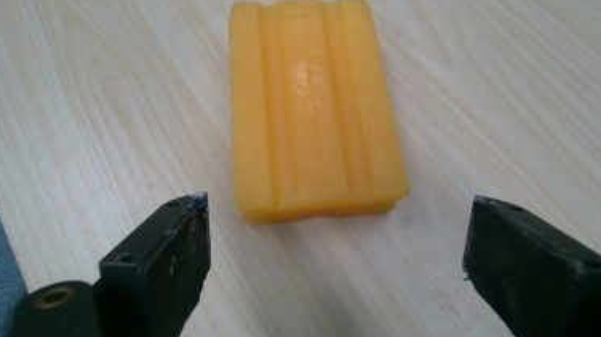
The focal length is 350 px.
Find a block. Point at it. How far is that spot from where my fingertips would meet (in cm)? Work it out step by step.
Where the fingertips would meet: pixel (330, 206), depth ≈ 11.2 cm
Block: pixel (312, 107), depth ≈ 15.3 cm
Ahead = object depth - fingertip depth = 15.3 - 11.2 = 4.1 cm
Right of the fingertips ≈ -0.5 cm
Down from the fingertips ≈ -4.1 cm
Distance = sqrt(ahead^2 + right^2 + down^2) = sqrt(4.1^2 + (-0.5)^2 + (-4.1)^2) = 5.8 cm
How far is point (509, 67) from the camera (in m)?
0.20
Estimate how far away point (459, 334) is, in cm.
15.1
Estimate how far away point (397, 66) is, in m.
0.20
